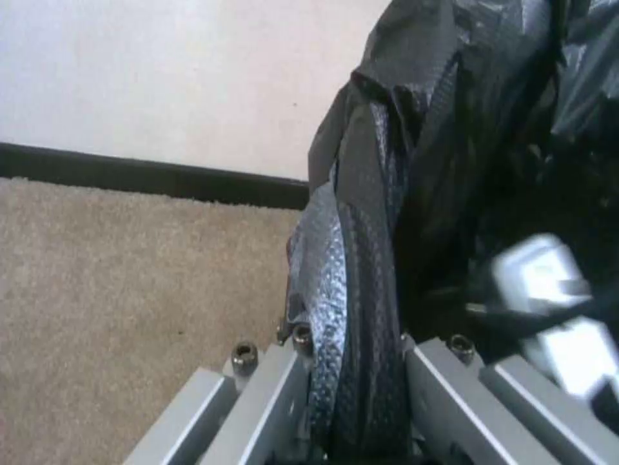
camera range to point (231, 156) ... 53.6 centimeters
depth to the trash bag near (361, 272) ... 10.0 centimeters
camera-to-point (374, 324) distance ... 9.5 centimeters
